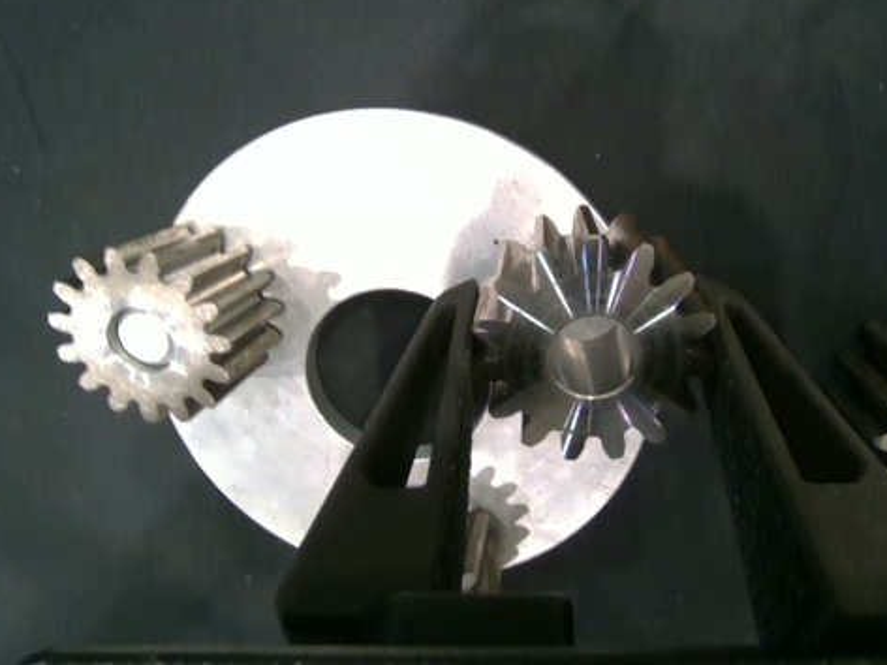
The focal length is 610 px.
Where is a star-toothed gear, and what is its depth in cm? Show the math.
Position in the image: (170, 329)
Opposite edges: (64, 360), (262, 296)
Apparent size = √((262 − 64)² + (360 − 296)²) = 208 px
Real size ≈ 4.8 cm
Depth = focal length × real size / apparent size = 610 × 4.8 / 208 = 14.1 cm
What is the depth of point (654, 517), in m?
0.18
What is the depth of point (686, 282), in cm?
9.9
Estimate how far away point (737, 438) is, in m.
0.09
